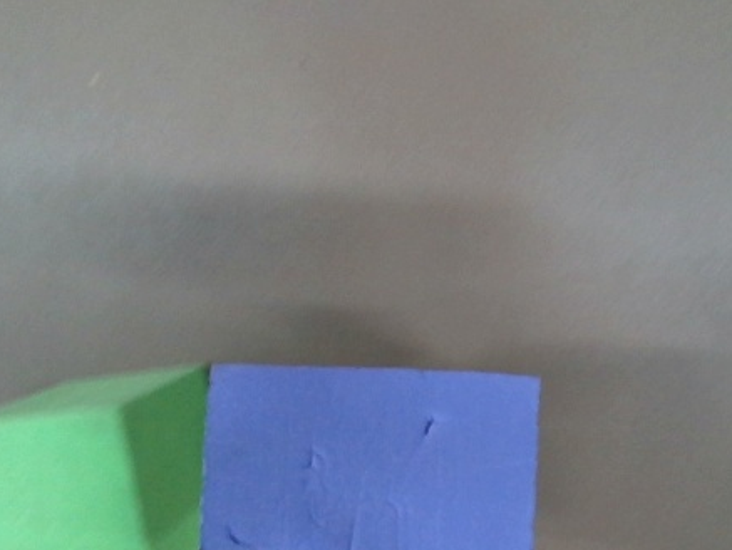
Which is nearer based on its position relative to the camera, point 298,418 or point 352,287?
point 298,418

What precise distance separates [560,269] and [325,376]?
0.423 ft

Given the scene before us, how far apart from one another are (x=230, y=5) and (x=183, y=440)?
155 mm

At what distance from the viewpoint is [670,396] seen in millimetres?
217

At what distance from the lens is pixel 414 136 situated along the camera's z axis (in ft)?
0.759

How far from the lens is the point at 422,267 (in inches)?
9.19

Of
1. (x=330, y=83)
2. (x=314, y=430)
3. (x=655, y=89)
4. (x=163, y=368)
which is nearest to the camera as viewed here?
(x=314, y=430)

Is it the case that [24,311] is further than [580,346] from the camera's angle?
Yes

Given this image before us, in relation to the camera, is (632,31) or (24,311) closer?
(632,31)

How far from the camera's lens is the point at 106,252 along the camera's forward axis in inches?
10.17

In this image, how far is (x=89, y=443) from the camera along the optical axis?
0.634 feet

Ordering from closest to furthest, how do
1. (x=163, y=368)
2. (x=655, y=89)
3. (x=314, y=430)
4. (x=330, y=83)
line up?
(x=314, y=430)
(x=655, y=89)
(x=330, y=83)
(x=163, y=368)

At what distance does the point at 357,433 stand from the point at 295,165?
0.143 meters

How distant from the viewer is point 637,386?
0.219m

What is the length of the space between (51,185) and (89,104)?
0.113 feet

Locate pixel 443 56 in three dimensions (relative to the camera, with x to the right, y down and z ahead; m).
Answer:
(0.027, -0.075, 0.227)

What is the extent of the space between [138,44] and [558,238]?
0.553ft

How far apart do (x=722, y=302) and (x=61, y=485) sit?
8.65 inches

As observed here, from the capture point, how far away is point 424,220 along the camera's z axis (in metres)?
0.232

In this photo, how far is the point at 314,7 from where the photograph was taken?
236 mm

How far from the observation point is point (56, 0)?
0.843ft

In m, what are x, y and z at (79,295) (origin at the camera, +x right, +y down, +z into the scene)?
(-0.111, 0.009, 0.262)

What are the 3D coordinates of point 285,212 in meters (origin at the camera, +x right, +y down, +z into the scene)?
(-0.029, -0.023, 0.243)
